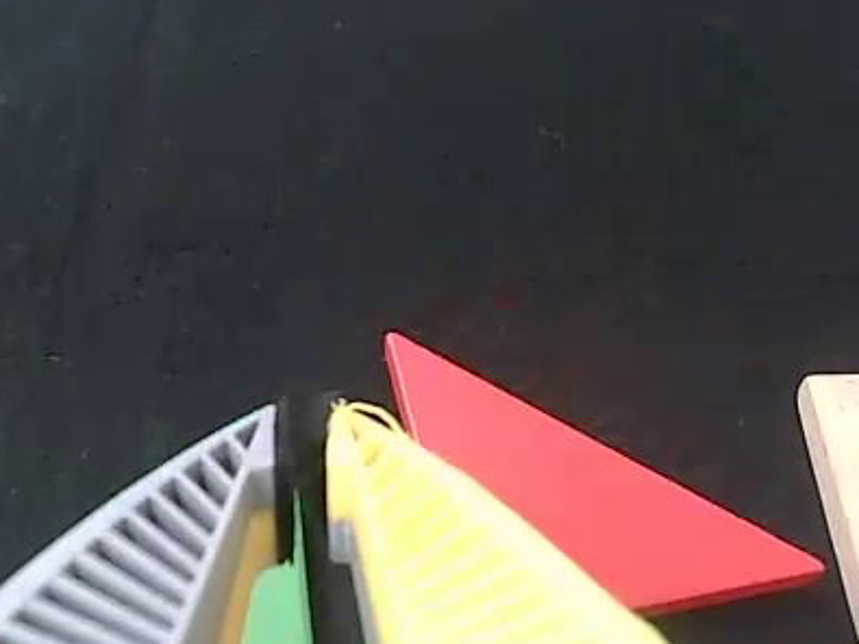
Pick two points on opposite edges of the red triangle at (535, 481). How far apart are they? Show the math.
Actual size ~ 7.1 cm
Opposite edges: (397, 407), (747, 595)
Size in pixels = sqrt((747 - 397)**2 + (595 - 407)**2) = 397 px
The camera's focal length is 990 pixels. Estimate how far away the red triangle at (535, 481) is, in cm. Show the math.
Depth = focal length * actual size / size in pixels = 990 * 7.1 / 397 = 17.7 cm
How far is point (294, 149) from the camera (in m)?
0.25
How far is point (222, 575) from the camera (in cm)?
9.8
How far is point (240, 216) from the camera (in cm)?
23.5
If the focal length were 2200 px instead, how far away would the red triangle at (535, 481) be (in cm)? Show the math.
Depth = focal length * actual size / size in pixels = 2200 * 7.1 / 397 = 39.3 cm
